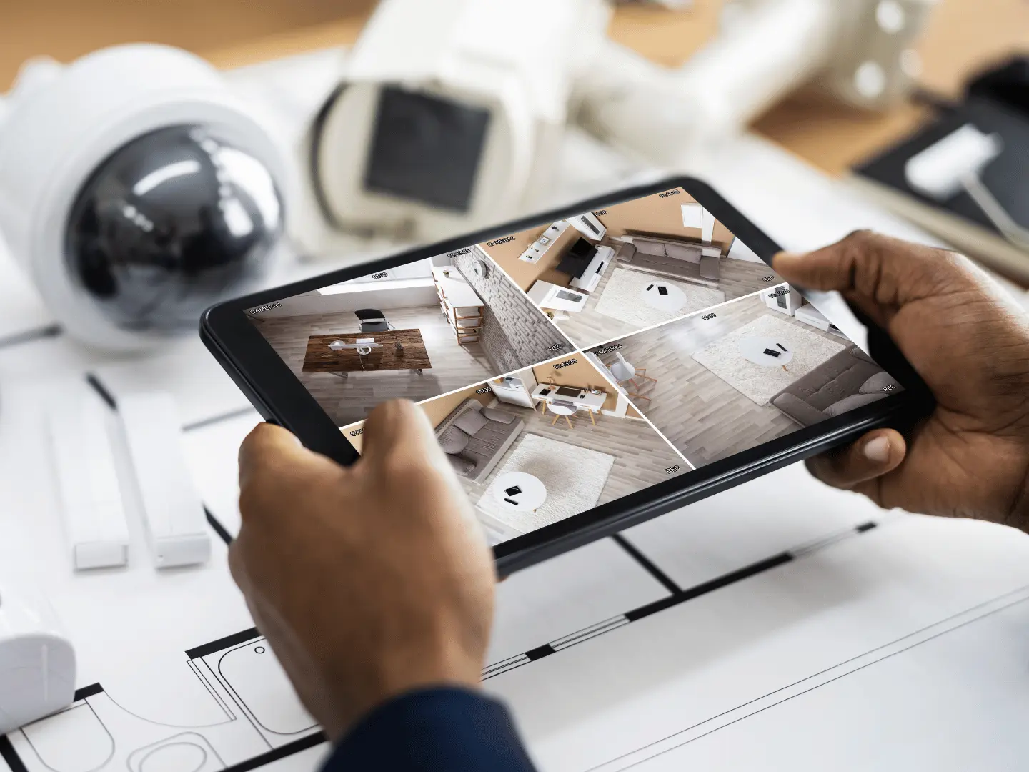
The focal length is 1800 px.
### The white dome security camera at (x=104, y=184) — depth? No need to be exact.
~722 millimetres

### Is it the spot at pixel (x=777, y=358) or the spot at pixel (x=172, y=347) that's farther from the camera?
the spot at pixel (x=172, y=347)

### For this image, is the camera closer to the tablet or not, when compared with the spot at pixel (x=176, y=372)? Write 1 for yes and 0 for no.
1

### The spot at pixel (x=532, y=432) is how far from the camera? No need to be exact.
~621 millimetres

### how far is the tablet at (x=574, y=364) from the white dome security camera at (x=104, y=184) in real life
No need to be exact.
~208 millimetres

